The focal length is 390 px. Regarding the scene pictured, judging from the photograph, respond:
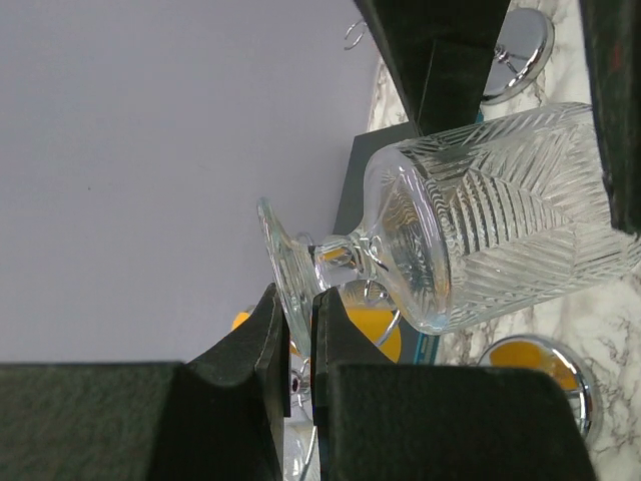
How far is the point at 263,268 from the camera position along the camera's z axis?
76.7cm

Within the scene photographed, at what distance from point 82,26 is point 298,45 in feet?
1.283

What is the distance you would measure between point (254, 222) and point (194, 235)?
11.8 cm

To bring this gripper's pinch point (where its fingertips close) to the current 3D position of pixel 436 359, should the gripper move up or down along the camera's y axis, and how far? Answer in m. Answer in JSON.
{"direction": "down", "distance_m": 0.156}

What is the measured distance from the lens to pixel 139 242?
643mm

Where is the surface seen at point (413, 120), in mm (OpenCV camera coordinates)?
(37, -51, 162)

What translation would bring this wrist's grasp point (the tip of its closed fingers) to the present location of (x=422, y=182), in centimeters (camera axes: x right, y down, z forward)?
(3.4, -3.6, -3.9)

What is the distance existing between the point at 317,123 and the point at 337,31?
8.67 inches

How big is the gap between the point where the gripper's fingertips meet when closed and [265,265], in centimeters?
63.0

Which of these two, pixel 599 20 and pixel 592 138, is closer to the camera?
pixel 599 20

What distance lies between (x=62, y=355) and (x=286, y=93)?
1.989 ft

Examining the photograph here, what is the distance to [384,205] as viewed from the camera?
12.5 centimetres

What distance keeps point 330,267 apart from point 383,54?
0.090 meters

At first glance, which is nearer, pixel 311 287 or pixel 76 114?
pixel 311 287

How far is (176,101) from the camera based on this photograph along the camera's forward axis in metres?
0.672

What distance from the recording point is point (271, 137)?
2.543ft

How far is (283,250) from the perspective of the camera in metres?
0.123

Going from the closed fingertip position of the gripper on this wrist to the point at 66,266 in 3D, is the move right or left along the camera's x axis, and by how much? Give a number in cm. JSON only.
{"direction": "left", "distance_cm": 38.1}

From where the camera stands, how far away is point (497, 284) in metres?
0.114

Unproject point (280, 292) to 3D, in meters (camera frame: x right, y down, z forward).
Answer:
(-0.013, 0.014, 0.118)

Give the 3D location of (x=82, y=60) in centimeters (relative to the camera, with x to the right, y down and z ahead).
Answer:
(-36.8, -28.2, 59.2)

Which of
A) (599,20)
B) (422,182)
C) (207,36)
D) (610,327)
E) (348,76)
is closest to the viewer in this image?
(599,20)

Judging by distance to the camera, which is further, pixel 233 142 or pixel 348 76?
pixel 348 76

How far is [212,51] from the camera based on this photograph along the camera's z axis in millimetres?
706

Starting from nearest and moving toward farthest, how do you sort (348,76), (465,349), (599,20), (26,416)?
(26,416) → (599,20) → (465,349) → (348,76)

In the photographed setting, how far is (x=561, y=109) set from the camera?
120mm

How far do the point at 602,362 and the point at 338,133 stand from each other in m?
0.638
